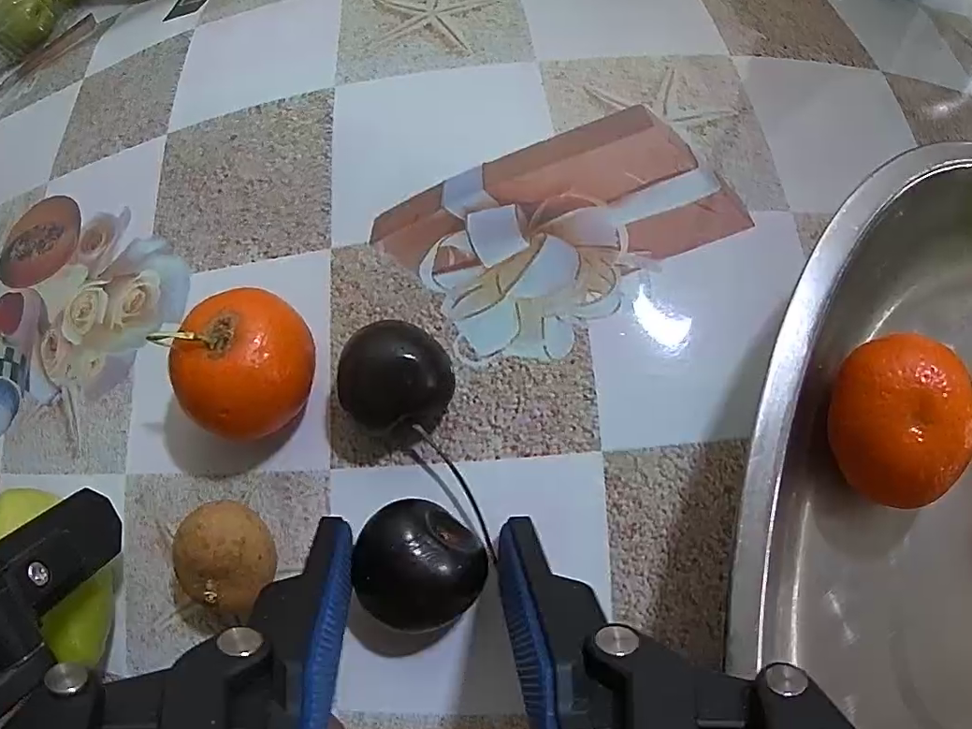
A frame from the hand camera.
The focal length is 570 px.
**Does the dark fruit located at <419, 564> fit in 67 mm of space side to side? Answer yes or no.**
yes

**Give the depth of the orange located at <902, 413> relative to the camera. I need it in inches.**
about 3.4 in

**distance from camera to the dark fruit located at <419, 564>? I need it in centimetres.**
about 10.9 cm

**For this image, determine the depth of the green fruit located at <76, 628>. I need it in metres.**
about 0.116 m

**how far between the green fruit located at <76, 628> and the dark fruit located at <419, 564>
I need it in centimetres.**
about 9.0 cm

